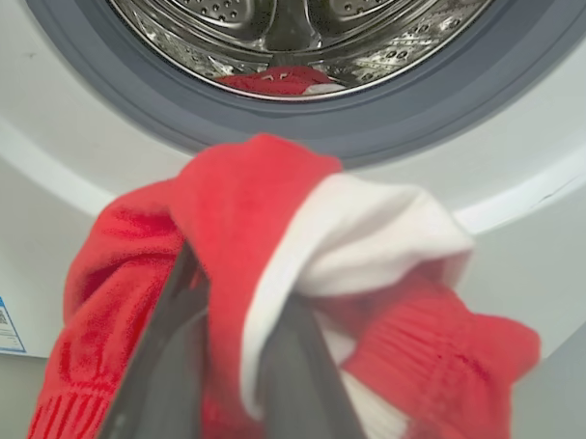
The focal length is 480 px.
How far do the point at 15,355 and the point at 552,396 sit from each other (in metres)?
0.634

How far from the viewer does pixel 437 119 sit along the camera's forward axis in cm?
31.5

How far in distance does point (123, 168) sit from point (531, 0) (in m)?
0.286

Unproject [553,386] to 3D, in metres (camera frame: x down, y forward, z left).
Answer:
(0.204, 0.619, -0.316)

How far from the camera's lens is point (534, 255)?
382mm

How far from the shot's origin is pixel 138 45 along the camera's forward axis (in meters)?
0.344

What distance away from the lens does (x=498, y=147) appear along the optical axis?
0.335 metres

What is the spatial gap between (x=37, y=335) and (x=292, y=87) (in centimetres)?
35.5

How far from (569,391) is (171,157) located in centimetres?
57.1

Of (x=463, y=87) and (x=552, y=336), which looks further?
(x=552, y=336)

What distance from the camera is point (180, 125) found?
12.43 inches

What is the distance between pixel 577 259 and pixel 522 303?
0.200 feet

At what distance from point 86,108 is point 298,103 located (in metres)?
0.169

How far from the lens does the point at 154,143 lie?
0.325 meters

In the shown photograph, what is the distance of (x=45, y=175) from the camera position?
32.4 cm

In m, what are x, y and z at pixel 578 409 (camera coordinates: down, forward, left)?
(0.226, 0.604, -0.338)

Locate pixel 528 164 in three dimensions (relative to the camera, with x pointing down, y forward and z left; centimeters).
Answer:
(-3.8, 34.4, -16.1)

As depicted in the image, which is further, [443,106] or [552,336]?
[552,336]

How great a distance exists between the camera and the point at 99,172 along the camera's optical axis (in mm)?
341

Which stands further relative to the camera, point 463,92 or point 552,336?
point 552,336

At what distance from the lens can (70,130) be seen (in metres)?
0.315
